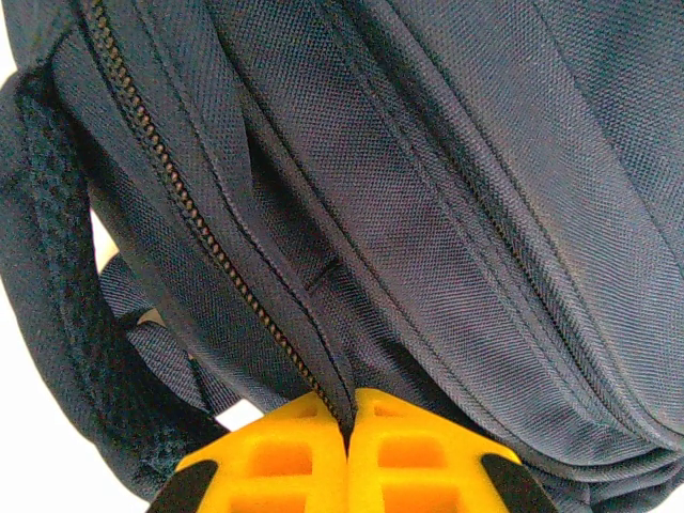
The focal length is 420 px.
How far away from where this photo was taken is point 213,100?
7.0cm

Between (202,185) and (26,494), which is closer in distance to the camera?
(202,185)

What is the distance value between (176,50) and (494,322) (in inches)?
3.01

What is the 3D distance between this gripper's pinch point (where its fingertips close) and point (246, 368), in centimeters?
2.5

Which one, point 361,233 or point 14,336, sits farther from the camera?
point 14,336

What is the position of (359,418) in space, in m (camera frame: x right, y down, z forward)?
(0.003, 0.030, 0.077)

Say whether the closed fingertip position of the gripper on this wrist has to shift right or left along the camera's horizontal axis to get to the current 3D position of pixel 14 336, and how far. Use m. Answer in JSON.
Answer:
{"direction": "left", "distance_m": 0.124}

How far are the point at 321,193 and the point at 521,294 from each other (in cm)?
4.4

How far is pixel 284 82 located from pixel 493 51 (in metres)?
0.04

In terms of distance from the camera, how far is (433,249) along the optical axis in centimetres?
8.2

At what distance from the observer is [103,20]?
0.211 ft

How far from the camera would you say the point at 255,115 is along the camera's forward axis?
0.08 metres

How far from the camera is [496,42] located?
0.07 meters

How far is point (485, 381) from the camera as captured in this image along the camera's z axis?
0.301 feet

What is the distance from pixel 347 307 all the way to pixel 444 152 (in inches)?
1.48

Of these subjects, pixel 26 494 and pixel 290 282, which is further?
pixel 26 494

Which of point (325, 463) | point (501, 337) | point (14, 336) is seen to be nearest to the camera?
point (325, 463)

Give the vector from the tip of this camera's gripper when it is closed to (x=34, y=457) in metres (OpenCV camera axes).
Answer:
(-0.124, 0.045, 0.072)

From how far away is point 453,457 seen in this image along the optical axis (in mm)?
64

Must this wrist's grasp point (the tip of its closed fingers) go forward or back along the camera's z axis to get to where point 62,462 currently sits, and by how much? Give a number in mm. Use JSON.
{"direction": "forward", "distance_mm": 75}

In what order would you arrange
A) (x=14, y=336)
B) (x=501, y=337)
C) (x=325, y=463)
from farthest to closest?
1. (x=14, y=336)
2. (x=501, y=337)
3. (x=325, y=463)

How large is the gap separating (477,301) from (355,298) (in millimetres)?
25

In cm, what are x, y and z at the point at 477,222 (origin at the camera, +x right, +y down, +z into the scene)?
(2.5, -0.6, 7.9)

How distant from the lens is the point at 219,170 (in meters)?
0.07

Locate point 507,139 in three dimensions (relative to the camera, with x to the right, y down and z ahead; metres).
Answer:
(0.028, -0.020, 0.072)

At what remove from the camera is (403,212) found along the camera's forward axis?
8.0 cm

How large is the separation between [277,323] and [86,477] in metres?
0.16
